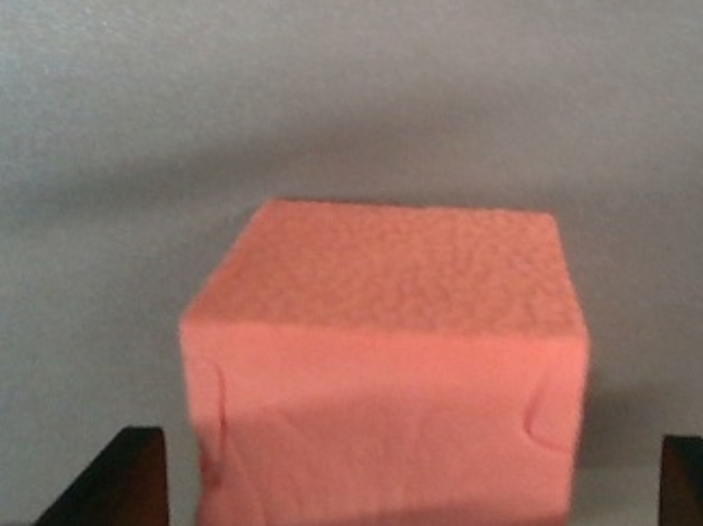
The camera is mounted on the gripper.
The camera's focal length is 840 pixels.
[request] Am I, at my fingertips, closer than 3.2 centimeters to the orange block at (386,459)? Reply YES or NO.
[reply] NO.
